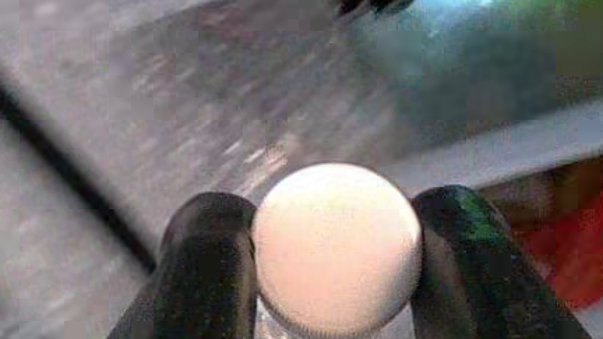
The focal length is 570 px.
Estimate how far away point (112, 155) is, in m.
0.179
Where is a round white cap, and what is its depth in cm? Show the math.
Location: (337, 254)
Endpoints: (337, 163), (337, 338)
Size in pixels = 338 - 163 = 175 px
Actual size ~ 2.9 cm
Distance = focal length * actual size / size in pixels = 570 * 2.9 / 175 = 9.4 cm
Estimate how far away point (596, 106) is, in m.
0.355
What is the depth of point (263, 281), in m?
0.092
